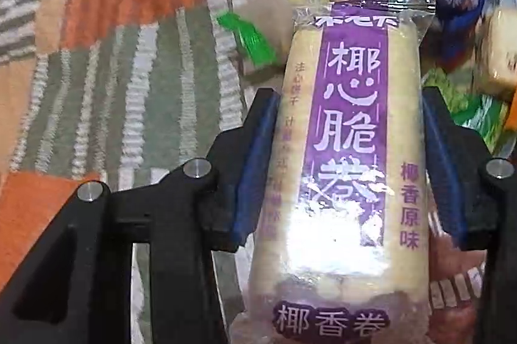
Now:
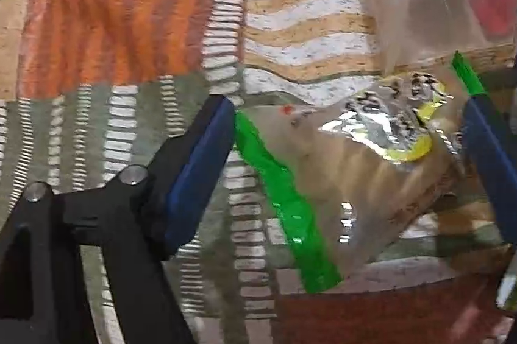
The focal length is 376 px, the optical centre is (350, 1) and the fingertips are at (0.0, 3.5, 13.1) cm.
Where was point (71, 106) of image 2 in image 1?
[106, 46]
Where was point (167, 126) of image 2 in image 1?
[179, 45]
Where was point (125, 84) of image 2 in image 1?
[150, 23]
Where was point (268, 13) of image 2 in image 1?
out of view
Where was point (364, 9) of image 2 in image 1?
out of view
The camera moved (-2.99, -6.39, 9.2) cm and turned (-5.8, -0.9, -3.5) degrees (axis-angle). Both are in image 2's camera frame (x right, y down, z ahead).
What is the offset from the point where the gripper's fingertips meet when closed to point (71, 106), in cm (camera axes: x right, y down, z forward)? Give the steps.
In image 1: (106, 46)
Lens distortion: too large to triangulate
Depth ≈ 16.7 cm
Right of the camera ≈ -16.2 cm
Down from the camera ≈ 6.1 cm
From the fingertips = (right, down, depth) - fingertips = (-16.2, 6.1, 16.7) - (0.0, 3.5, 13.1) = (-16.2, 2.6, 3.6) cm
Between the fingers? no
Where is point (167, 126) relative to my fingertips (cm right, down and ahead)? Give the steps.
In image 1: (179, 45)
Lens distortion: too large to triangulate
Depth ≈ 16.3 cm
Right of the camera ≈ -9.0 cm
Down from the camera ≈ 6.2 cm
From the fingertips = (right, down, depth) - fingertips = (-9.0, 6.2, 16.3) - (0.0, 3.5, 13.1) = (-9.0, 2.7, 3.2) cm
Between the fingers? no
